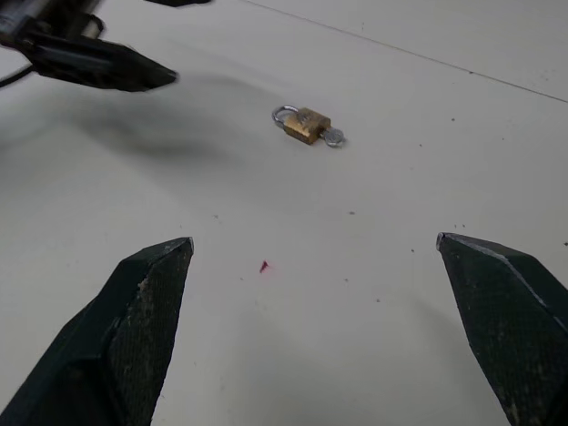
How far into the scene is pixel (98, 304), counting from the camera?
65 millimetres
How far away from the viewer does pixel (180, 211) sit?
217 millimetres
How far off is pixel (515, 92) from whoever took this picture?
271 millimetres
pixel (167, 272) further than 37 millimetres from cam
yes
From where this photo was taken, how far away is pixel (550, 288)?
67 millimetres
